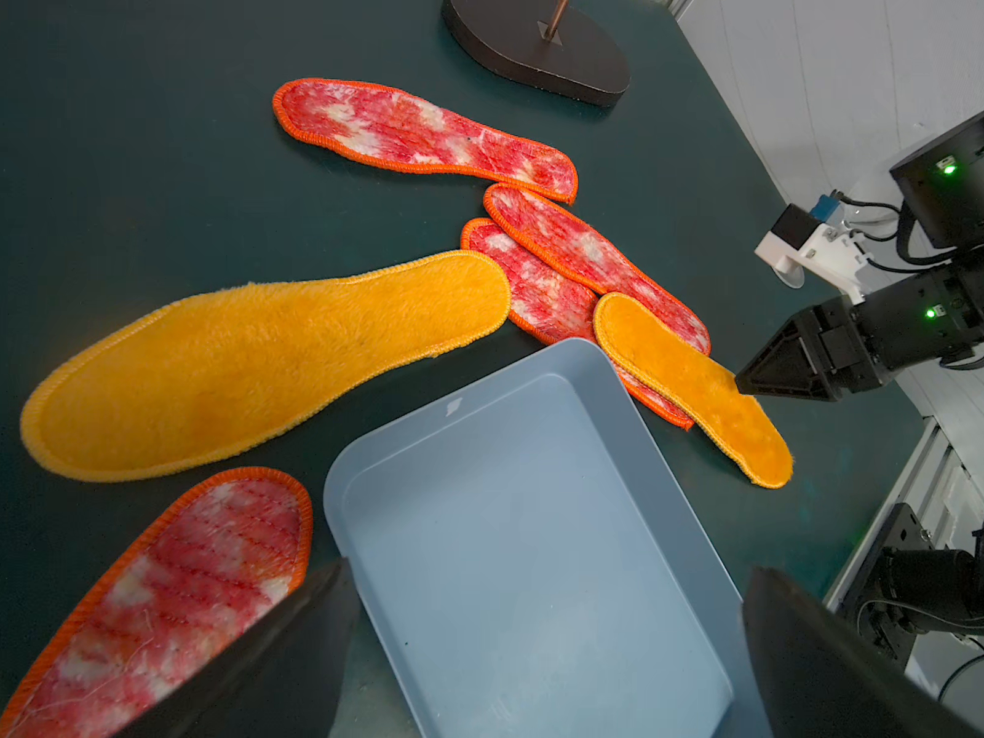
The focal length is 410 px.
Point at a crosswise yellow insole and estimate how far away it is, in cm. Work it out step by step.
Location: (256, 365)
Edges: (235, 287), (292, 428)
Span in the image = √((292 − 235)² + (428 − 287)²) = 152 px
True span ≈ 7.7 cm
Distance from the camera = focal length × true span ÷ span in the image = 410 × 7.7 ÷ 152 = 20.8 cm
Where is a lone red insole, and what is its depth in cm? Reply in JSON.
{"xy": [179, 594], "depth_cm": 17.1}
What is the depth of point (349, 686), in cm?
19.0
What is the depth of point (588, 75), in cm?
44.1
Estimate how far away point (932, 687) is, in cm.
37.6
